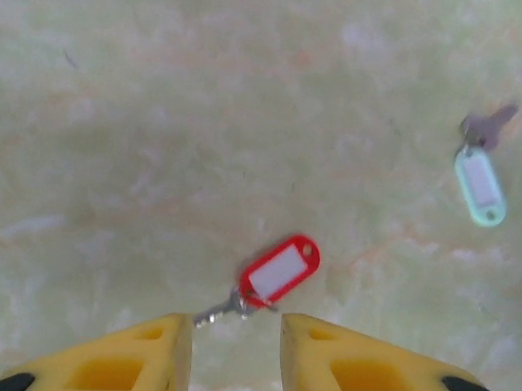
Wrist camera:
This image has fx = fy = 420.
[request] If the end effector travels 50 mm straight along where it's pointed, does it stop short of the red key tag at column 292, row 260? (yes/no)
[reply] yes
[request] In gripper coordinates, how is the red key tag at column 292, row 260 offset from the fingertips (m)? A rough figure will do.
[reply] Shift 0.03 m right, 0.07 m down and 0.10 m forward.
